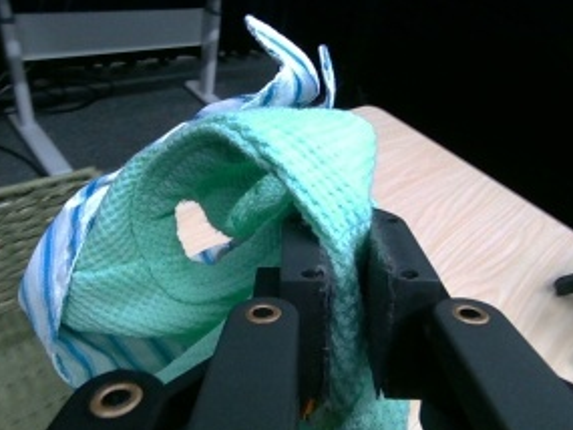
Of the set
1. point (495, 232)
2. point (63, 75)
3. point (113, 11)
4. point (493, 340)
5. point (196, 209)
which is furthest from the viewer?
point (63, 75)

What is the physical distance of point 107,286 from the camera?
137 mm

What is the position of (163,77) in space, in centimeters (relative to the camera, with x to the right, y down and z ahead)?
(-59.0, -66.5, 212.7)

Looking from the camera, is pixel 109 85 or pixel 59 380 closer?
pixel 59 380

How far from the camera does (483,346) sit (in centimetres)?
6.2

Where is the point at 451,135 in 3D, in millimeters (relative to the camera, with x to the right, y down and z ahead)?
(512, -246, 1335)

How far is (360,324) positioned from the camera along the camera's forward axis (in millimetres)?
91

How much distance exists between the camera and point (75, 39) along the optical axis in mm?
1622

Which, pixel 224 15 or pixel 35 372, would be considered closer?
pixel 35 372

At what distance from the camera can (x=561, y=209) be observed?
1.050 metres

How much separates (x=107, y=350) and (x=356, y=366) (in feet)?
0.301

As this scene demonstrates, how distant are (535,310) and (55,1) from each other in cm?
174.6

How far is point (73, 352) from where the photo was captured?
14.3cm

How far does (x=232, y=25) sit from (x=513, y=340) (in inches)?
99.38

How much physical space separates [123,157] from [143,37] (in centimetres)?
52.3

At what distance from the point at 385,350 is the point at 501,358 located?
0.023 metres

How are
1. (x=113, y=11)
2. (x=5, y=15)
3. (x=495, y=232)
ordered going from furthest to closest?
(x=113, y=11) > (x=5, y=15) > (x=495, y=232)

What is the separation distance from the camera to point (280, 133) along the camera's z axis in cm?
9.6

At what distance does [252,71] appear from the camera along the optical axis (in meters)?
2.385

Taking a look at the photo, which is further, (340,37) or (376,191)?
(340,37)

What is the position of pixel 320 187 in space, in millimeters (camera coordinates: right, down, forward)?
(7, -6, 94)

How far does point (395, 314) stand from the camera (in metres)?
0.076

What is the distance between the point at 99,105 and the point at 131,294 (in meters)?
1.927
